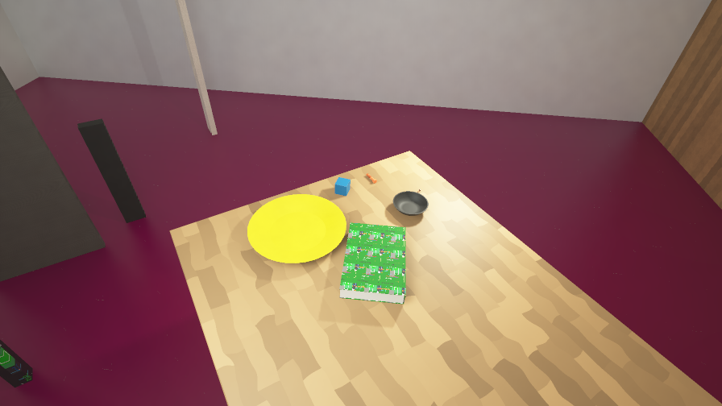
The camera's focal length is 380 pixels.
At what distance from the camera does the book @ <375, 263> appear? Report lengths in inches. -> 35.6 inches
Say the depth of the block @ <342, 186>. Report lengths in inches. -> 43.9 inches
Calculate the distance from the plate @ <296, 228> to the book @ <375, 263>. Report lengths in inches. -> 9.8 inches
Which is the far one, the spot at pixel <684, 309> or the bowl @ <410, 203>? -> The spot at pixel <684, 309>
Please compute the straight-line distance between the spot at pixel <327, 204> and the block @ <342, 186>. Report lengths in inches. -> 3.0 inches
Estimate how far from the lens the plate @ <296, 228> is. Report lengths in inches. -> 40.3 inches
